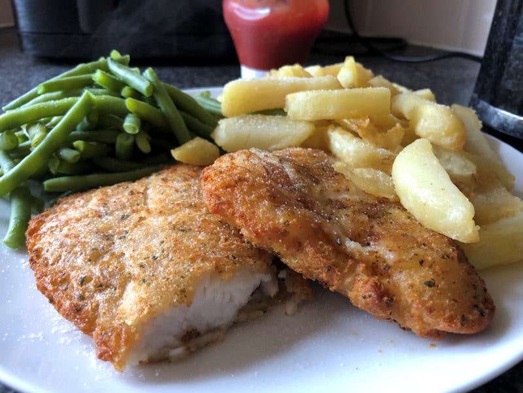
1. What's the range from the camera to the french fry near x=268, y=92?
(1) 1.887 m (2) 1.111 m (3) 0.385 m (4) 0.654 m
3
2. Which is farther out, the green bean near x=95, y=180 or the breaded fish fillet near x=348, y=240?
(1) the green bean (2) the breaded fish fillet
1
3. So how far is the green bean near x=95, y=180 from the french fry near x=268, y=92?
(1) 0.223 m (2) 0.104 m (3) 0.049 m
2
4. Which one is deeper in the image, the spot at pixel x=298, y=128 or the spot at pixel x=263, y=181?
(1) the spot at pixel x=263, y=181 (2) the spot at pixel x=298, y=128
2
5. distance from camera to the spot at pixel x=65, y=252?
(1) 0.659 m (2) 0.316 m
2
